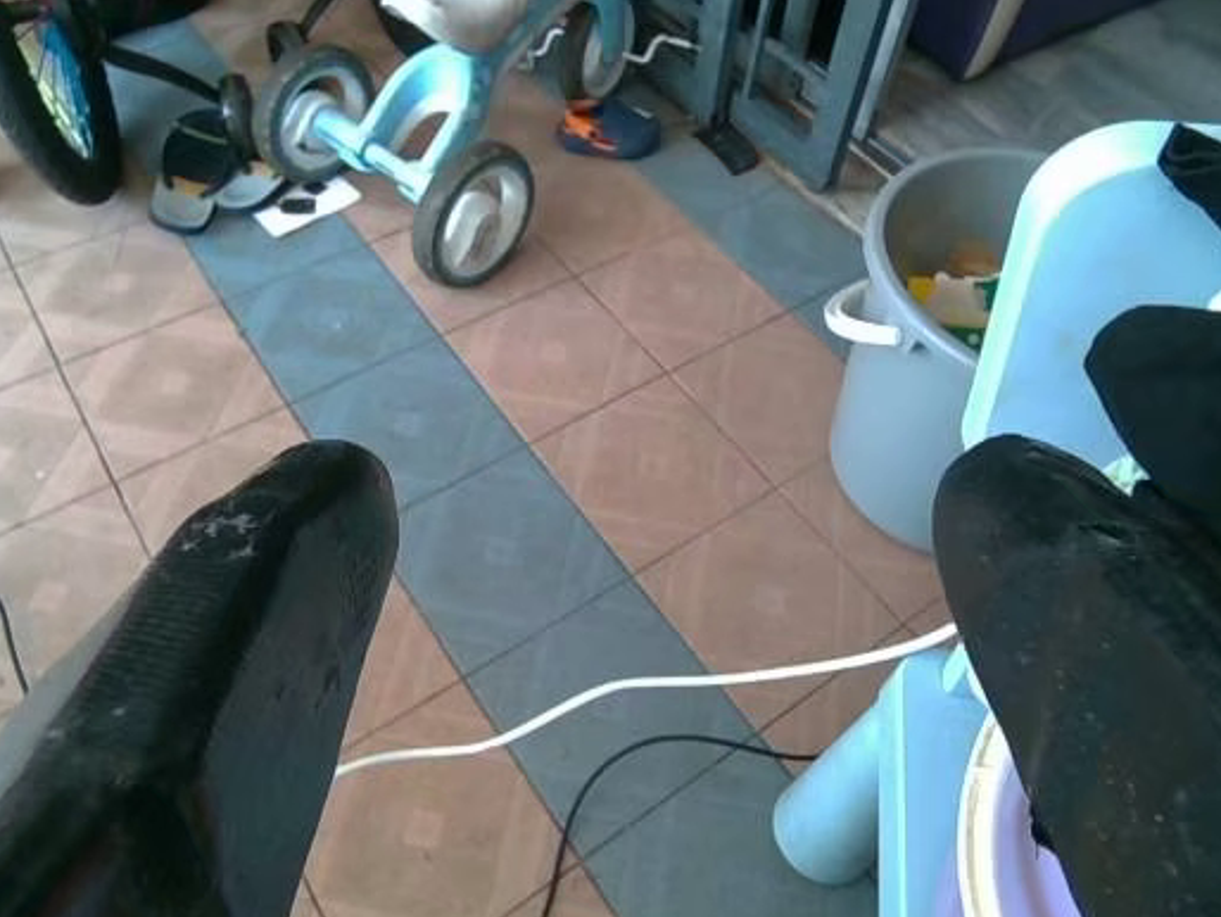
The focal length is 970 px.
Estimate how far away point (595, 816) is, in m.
0.829
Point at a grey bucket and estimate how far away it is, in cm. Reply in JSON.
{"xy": [896, 435], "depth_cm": 88.7}
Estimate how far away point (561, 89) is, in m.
1.352
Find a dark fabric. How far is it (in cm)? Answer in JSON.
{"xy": [1186, 749], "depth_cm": 6.3}
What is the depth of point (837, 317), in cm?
85.8
